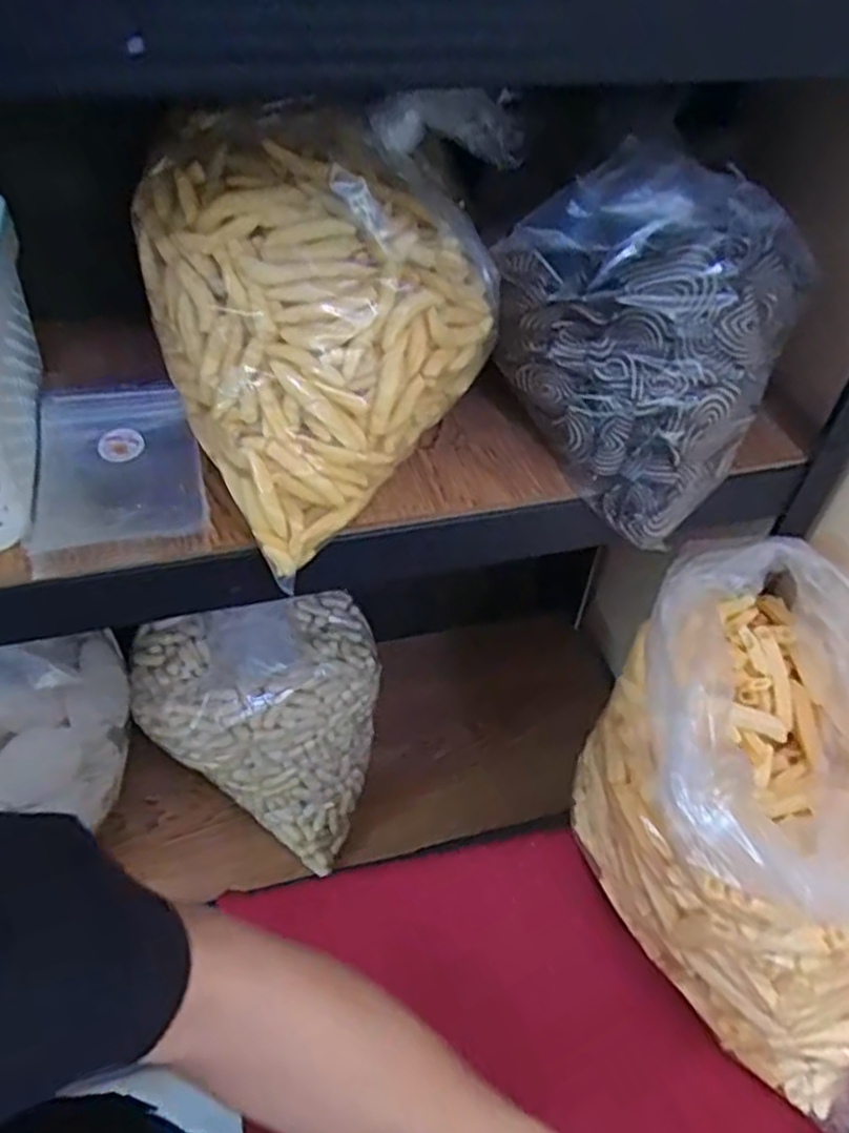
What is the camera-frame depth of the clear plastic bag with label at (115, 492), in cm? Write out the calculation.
Edges: (115, 387), (115, 565)
Physical size across the line of sight ≈ 11.7 cm
Apparent size = 565 - 387 = 178 px
Focal length ≈ 770 px
Depth = focal length * physical size / apparent size = 770 * 11.7 / 178 = 50.6 cm
